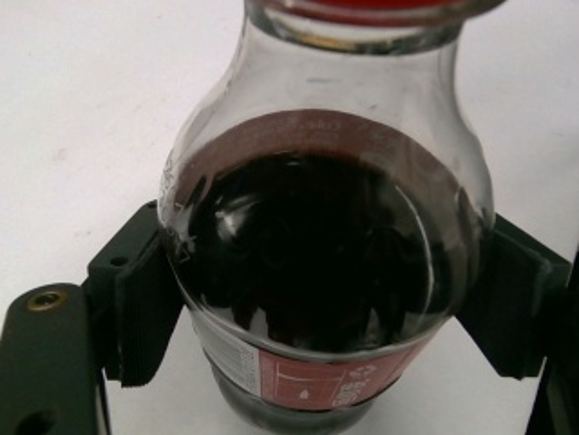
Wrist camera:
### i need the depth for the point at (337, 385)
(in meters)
approx. 0.081 meters

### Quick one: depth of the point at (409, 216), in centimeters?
approx. 7.0 centimeters

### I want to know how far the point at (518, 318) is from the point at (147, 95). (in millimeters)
approx. 263 millimeters

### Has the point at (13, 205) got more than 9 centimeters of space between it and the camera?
yep

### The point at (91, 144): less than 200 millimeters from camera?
nope

